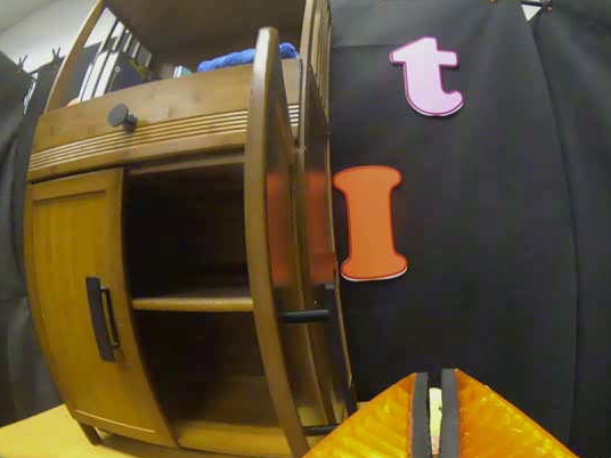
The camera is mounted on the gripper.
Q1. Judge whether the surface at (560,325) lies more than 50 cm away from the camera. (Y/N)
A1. Y

